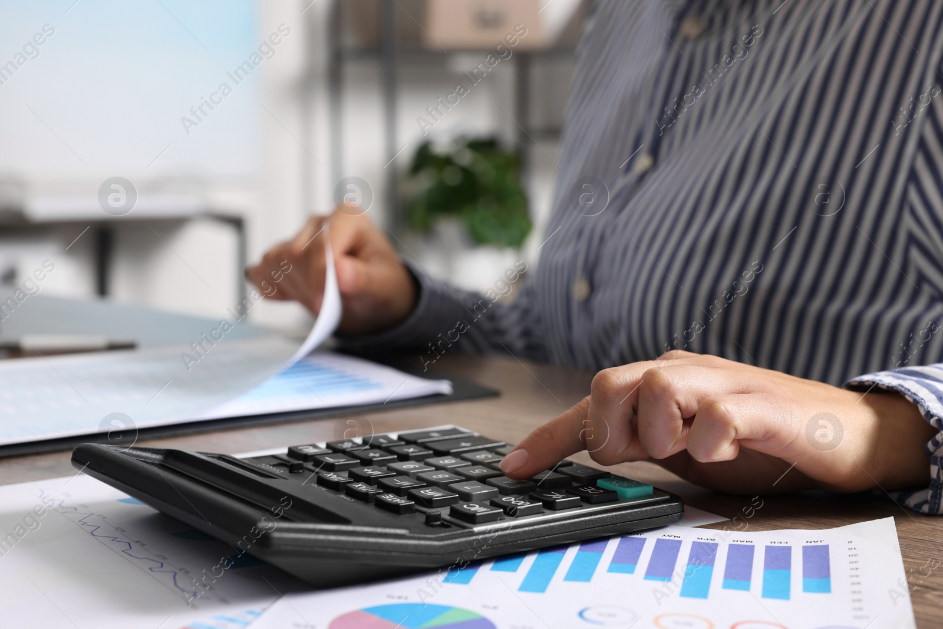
| the calculator at column 378, row 501 z distance from camera | 16 inches. |
| the calculator at column 378, row 501 distance from the calculator key at column 463, row 444 | 3 inches. |
| viewer distance to the calculator key at column 463, row 444 | 20 inches. |
| the spot at column 582, row 534 → the spot at column 892, row 330 length | 11 inches. |
